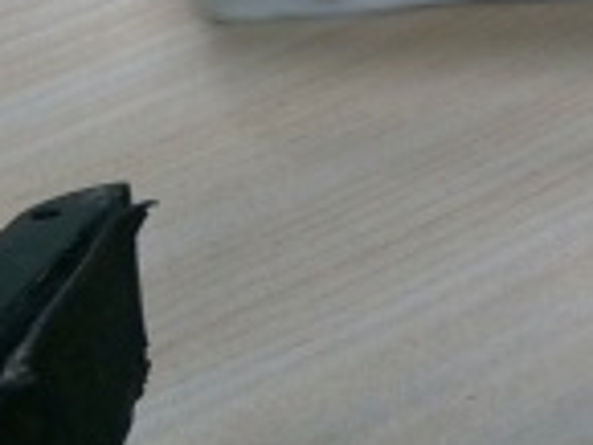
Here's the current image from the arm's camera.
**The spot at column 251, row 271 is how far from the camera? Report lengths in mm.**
about 142mm

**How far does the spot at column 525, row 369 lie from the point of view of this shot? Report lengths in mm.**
about 130mm

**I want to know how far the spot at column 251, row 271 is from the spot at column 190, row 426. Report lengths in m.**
about 0.025m

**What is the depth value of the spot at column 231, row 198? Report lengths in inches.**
about 5.9in

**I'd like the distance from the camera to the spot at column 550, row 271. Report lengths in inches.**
about 5.4in

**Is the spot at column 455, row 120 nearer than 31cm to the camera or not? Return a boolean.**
true

